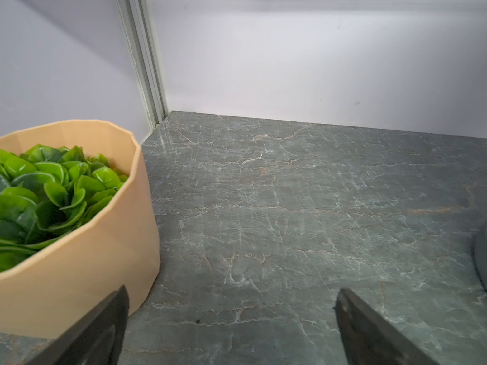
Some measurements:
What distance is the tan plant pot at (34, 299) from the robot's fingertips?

9.1 cm

